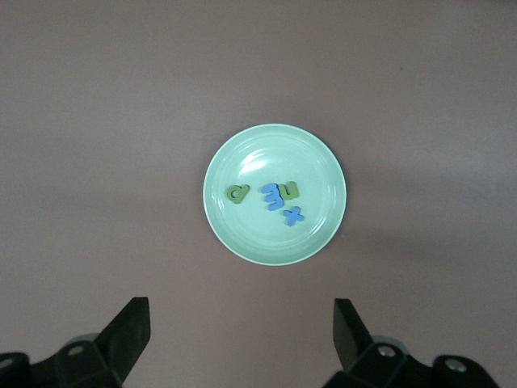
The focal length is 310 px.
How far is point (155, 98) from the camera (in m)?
0.464
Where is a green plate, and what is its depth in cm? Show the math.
Pixel: (279, 153)
Endpoints: (203, 194), (346, 194)
Size in pixels = 346 - 203 = 143 px
Real size ≈ 20.1 cm
Depth = focal length × real size / size in pixels = 310 × 20.1 / 143 = 43.6 cm
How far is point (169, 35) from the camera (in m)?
0.451
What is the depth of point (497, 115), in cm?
42.0
